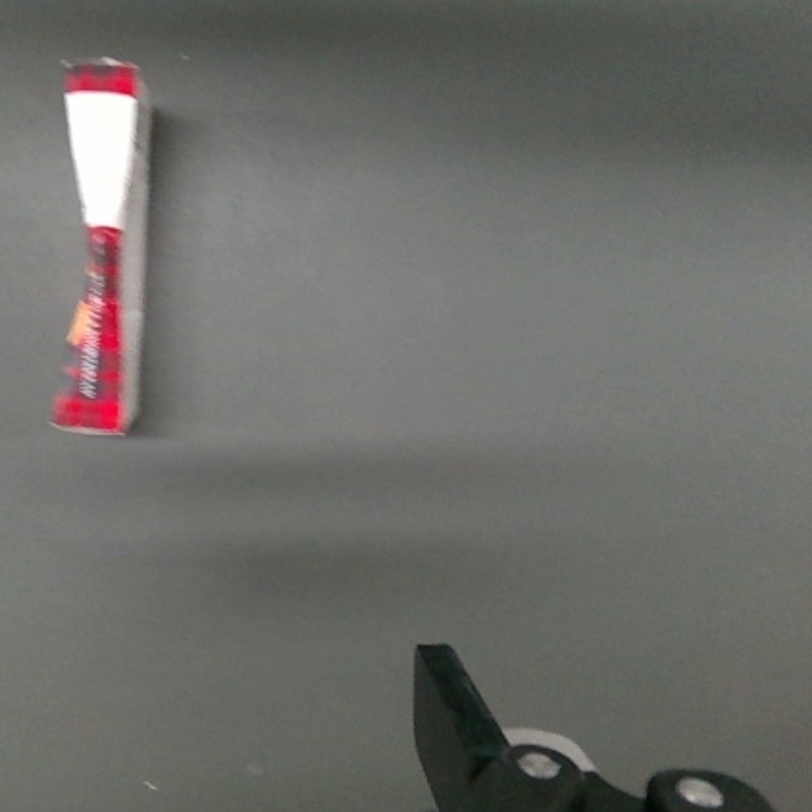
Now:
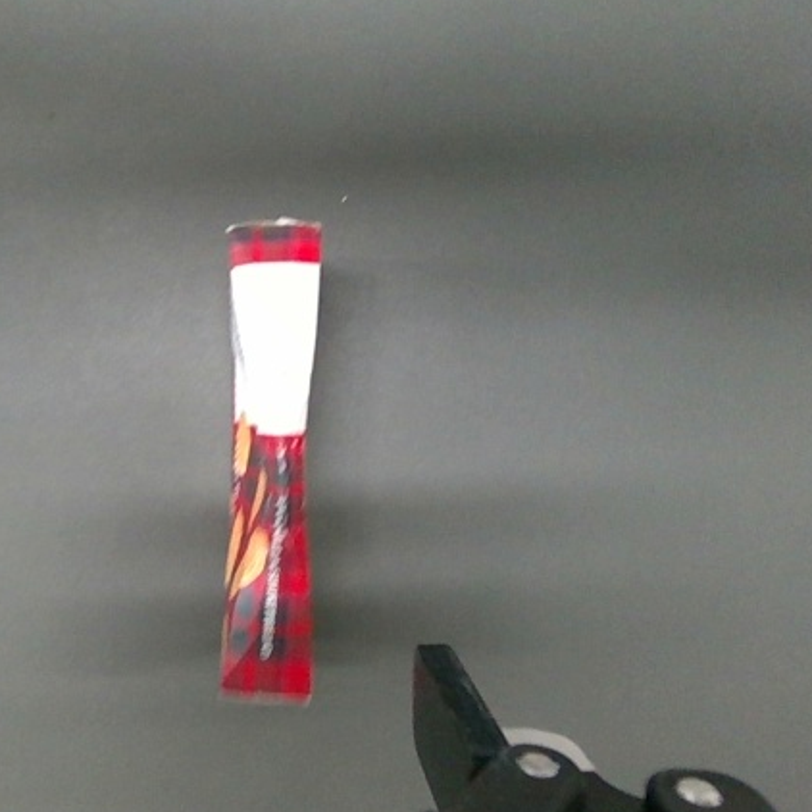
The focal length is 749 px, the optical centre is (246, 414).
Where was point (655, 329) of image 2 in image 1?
[426, 180]
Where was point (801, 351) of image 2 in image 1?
[535, 203]
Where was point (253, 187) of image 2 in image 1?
[109, 42]
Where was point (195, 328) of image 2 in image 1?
[59, 159]
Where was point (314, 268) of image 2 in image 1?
[132, 100]
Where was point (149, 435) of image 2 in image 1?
[20, 248]
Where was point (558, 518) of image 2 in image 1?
[343, 328]
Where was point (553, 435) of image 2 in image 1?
[342, 262]
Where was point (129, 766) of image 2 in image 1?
[3, 513]
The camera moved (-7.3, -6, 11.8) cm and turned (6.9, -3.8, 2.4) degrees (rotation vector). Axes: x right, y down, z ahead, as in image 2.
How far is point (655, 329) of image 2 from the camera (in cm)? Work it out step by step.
Same point in image 1: (426, 180)
Lens distortion: small
Corrected for the turn = (426, 180) rotated by (-6.9, 3.8, -2.4) degrees = (465, 264)
Disparity in x = 465 - 655 = -190 px
Pixels from centre = 465 - 246 = 219 px
Depth = (focal length · move right - pixels from centre · move ahead) / disparity = (749 · (-7.3) - 219 · 11.8) / (-190) = (-5467.7 - 2584.2) / (-190) = -8051.9 / (-190) = 42.4 cm
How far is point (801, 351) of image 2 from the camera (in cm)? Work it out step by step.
Same point in image 1: (535, 203)
Lens distortion: small
Corrected for the turn = (535, 203) rotated by (-6.9, 3.8, -2.4) degrees = (577, 280)
Disparity in x = 577 - 801 = -224 px
Pixels from centre = 577 - 246 = 331 px
Depth = (focal length · move right - pixels from centre · move ahead) / disparity = (749 · (-7.3) - 331 · 11.8) / (-224) = (-5467.7 - 3905.8) / (-224) = -9373.5 / (-224) = 41.8 cm
